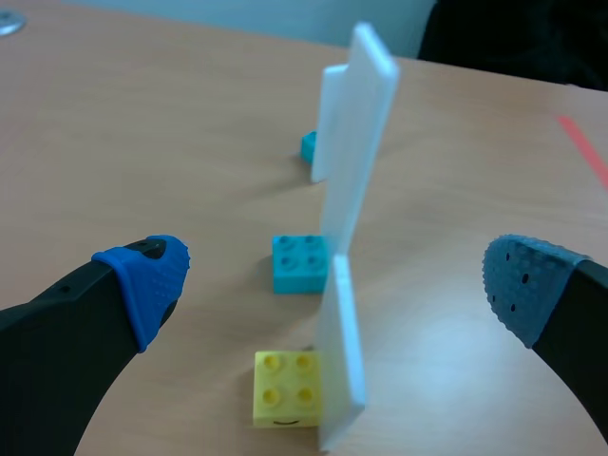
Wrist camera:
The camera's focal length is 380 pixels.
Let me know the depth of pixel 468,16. Around 25.5 inches.
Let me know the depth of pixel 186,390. Around 7.5 inches.
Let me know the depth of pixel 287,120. Around 14.0 inches.
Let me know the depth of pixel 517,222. Around 12.0 inches.
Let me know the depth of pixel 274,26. Around 26.4 inches.
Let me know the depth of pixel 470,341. Around 9.0 inches.
